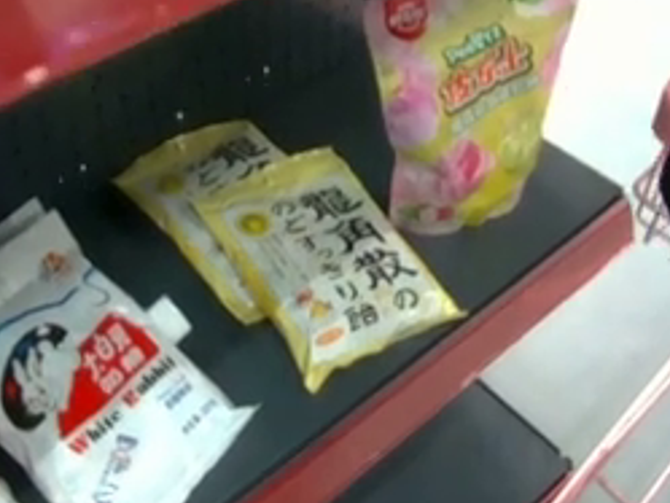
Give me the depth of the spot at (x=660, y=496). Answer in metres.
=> 1.106m
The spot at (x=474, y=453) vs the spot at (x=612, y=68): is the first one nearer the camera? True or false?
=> true
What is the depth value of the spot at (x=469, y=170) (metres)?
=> 0.681m
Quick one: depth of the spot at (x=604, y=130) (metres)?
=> 1.641m
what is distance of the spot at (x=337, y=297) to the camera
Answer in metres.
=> 0.640m
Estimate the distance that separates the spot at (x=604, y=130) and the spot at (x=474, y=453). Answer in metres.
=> 0.854m
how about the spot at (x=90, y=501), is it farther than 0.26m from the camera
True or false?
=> true
